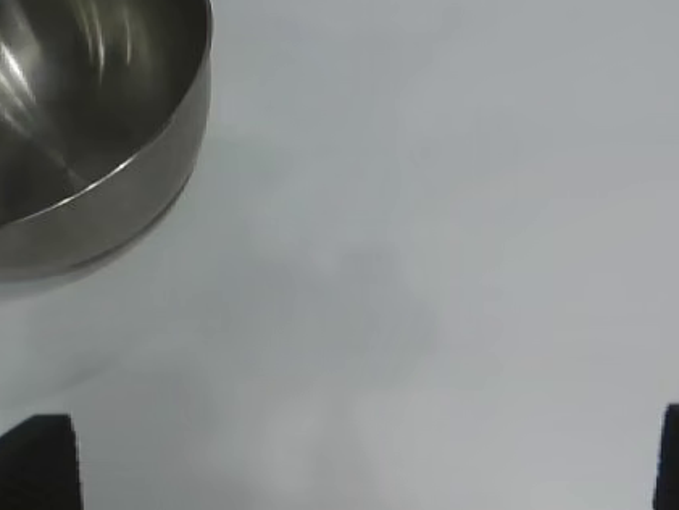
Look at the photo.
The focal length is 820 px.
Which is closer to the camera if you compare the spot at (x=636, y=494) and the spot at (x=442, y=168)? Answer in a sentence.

Measured from the camera, the closer of the spot at (x=636, y=494) and the spot at (x=442, y=168) is the spot at (x=636, y=494).

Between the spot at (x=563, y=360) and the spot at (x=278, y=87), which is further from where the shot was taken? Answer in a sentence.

Depth comparison of the spot at (x=278, y=87) and the spot at (x=563, y=360): the farther is the spot at (x=278, y=87).

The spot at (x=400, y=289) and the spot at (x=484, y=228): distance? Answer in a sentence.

A string stretched from the spot at (x=400, y=289) to the spot at (x=484, y=228) would measure 5.8cm.

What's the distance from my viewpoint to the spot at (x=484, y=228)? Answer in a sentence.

The distance between the lens and the spot at (x=484, y=228) is 42.2cm.

